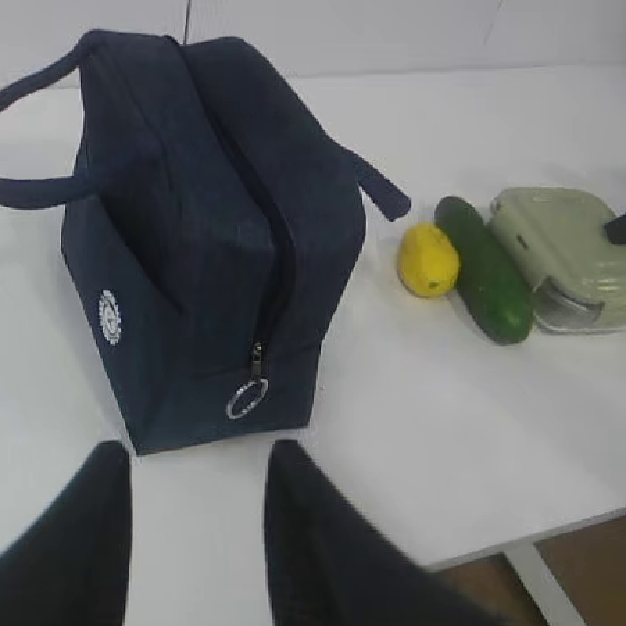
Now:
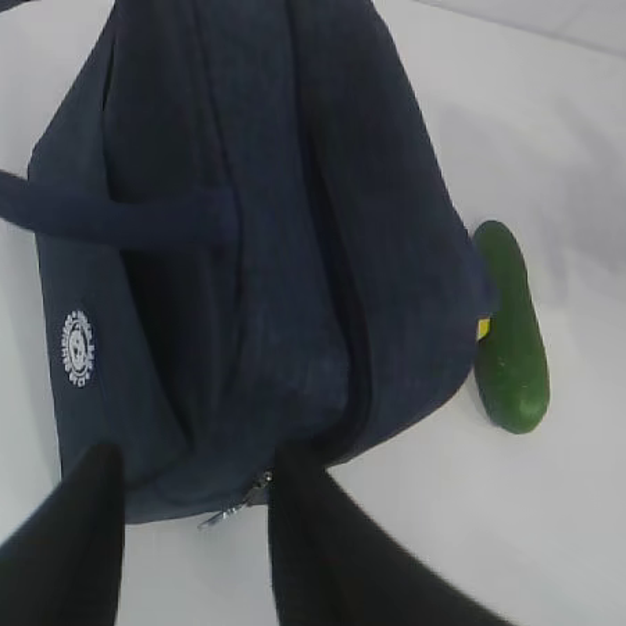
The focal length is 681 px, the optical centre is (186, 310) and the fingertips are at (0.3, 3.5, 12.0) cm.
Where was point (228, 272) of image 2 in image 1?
[162, 174]
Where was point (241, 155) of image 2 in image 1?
[156, 116]
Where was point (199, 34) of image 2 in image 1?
[119, 67]
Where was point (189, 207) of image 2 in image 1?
[128, 144]
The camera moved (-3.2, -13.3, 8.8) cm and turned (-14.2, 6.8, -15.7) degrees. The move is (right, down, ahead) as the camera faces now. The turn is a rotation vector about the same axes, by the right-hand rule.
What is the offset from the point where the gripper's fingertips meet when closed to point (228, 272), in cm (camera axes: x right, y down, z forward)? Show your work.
In image 1: (162, 174)
Lens distortion: small
Without the rotation = (162, 174) rotated by (14.2, -6.8, 15.7) degrees = (141, -28)
Shift in y = -28 - 272 = -300 px
Pixels from centre = -28 - 310 = -338 px
Depth = (focal length * move down - pixels from centre * move ahead) / shift = (681 * (-13.3) - (-338) * 8.8) / (-300) = (-9057.3 - (-2974.4)) / (-300) = -6082.9 / (-300) = 20.3 cm
Right of the camera = (x - centre x) * depth / focal length = (228 - 186) * 20.3 / 681 = 1.3 cm
Down from the camera = (y - centre y) * depth / focal length = (272 - 310) * 20.3 / 681 = -1.1 cm
Offset = (right, down, depth) - fingertips = (1.3, -1.1, 20.3) - (0.3, 3.5, 12.0) = (1.0, -4.6, 8.3) cm
If I closed now, would that point be between the fingertips? no
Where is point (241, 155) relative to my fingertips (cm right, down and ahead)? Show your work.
In image 1: (156, 116)
Lens distortion: small
Without the rotation = (156, 116) rotated by (14.2, -6.8, 15.7) degrees = (152, -98)
Shift in y = -98 - 155 = -253 px
Pixels from centre = -98 - 310 = -408 px
Depth = (focal length * move down - pixels from centre * move ahead) / shift = (681 * (-13.3) - (-408) * 8.8) / (-253) = (-9057.3 - (-3590.4)) / (-253) = -5466.9 / (-253) = 21.6 cm
Right of the camera = (x - centre x) * depth / focal length = (241 - 186) * 21.6 / 681 = 1.7 cm
Down from the camera = (y - centre y) * depth / focal length = (155 - 310) * 21.6 / 681 = -4.9 cm
Offset = (right, down, depth) - fingertips = (1.7, -4.9, 21.6) - (0.3, 3.5, 12.0) = (1.4, -8.4, 9.6) cm
If I closed now, would that point be between the fingertips? no
